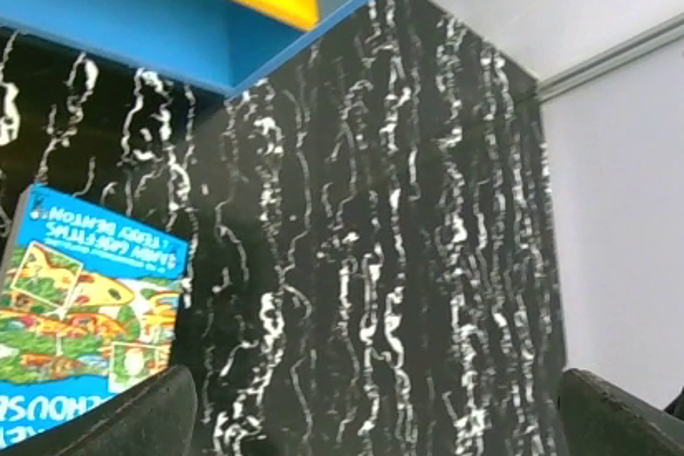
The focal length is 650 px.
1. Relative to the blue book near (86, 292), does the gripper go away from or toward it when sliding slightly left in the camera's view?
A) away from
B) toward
B
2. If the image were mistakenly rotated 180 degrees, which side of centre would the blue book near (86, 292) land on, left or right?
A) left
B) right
B
